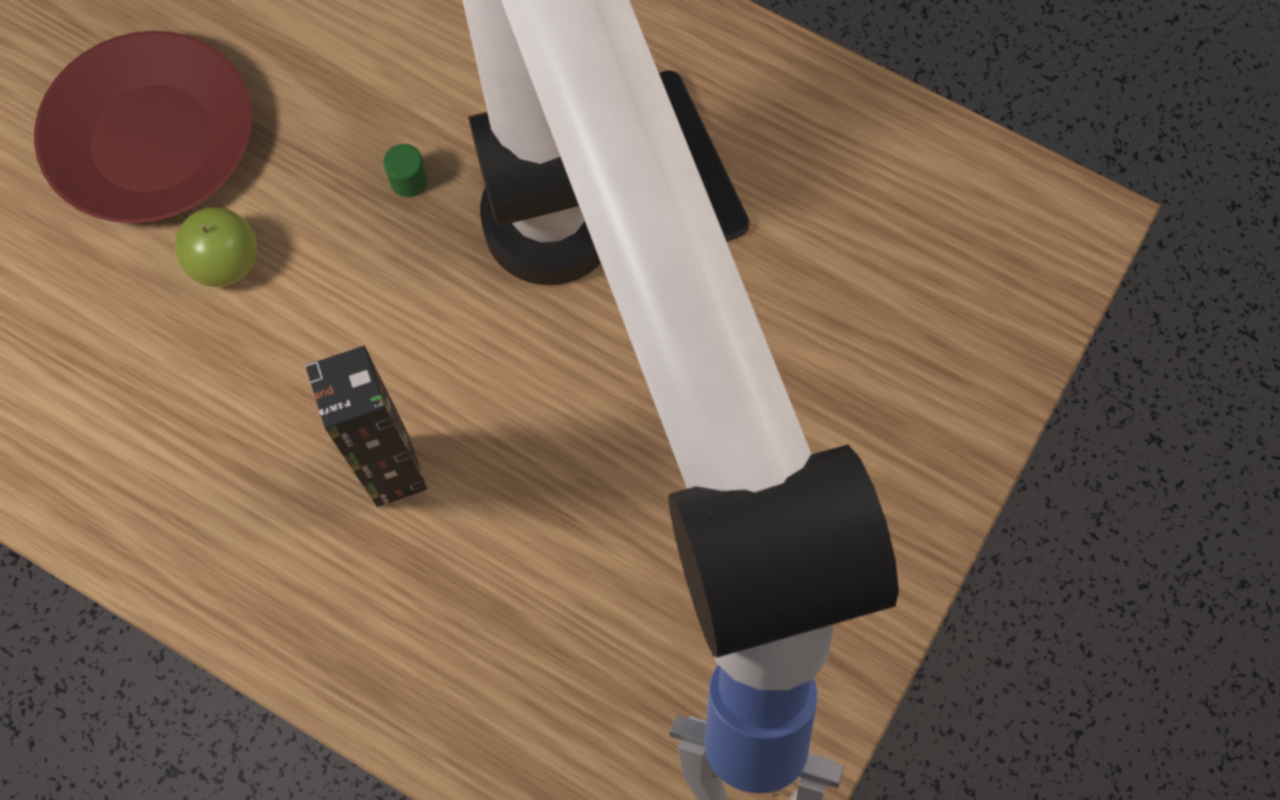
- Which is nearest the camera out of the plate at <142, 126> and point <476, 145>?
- Point <476, 145>
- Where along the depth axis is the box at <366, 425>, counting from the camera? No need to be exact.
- About 0.92 meters
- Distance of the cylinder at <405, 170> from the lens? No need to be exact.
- About 1.13 meters
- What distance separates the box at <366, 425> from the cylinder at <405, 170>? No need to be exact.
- About 0.28 meters
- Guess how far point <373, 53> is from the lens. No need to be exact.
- About 1.20 meters
